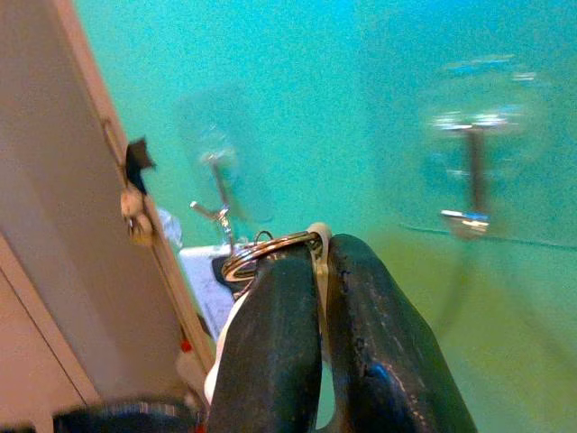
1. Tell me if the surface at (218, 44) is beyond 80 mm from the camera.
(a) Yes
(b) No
a
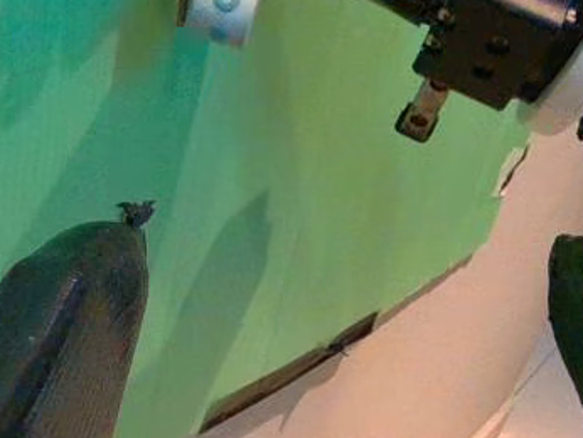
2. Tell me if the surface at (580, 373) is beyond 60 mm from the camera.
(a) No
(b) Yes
b
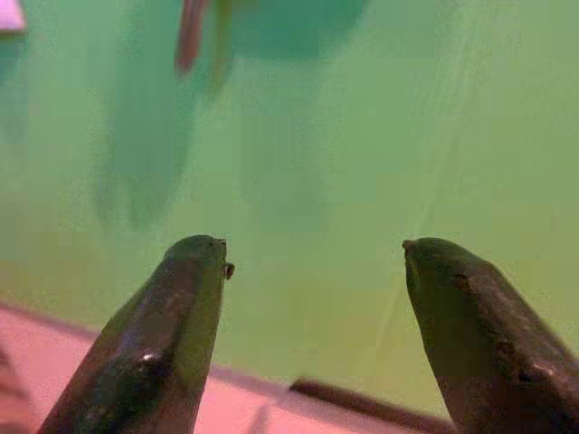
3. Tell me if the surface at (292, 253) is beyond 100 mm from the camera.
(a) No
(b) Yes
b
